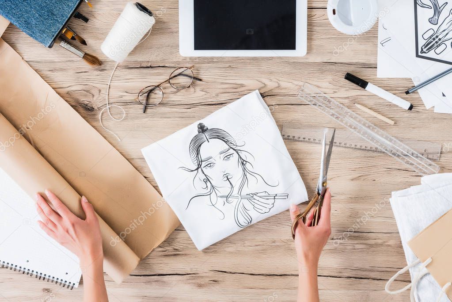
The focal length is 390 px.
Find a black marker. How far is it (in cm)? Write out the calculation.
Position in the image: (379, 92)
Edge pixels: (346, 75), (412, 108)
Apparent size = √((412 − 346)² + (108 − 75)²) = 74 px
Physical size ≈ 14.2 cm
Depth = focal length × physical size / apparent size = 390 × 14.2 / 74 = 74.8 cm
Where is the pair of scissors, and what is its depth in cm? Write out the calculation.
Position in the image: (320, 186)
Edge pixels: (294, 238), (335, 128)
Apparent size = √((335 − 294)² + (238 − 128)²) = 117 px
Physical size ≈ 21.0 cm
Depth = focal length × physical size / apparent size = 390 × 21.0 / 117 = 70.0 cm
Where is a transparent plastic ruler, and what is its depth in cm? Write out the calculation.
Position in the image: (353, 139)
Edge pixels: (282, 130), (439, 152)
Apparent size = √((439 − 282)² + (152 − 130)²) = 159 px
Physical size ≈ 31.2 cm
Depth = focal length × physical size / apparent size = 390 × 31.2 / 159 = 76.5 cm
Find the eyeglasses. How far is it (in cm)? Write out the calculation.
Position in the image: (173, 80)
Edge pixels: (139, 102), (192, 72)
Apparent size = √((192 − 139)² + (102 − 72)²) = 61 px
Physical size ≈ 11.9 cm
Depth = focal length × physical size / apparent size = 390 × 11.9 / 61 = 76.1 cm
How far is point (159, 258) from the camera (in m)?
0.773
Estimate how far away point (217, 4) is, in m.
0.720
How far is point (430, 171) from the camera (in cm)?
75.7
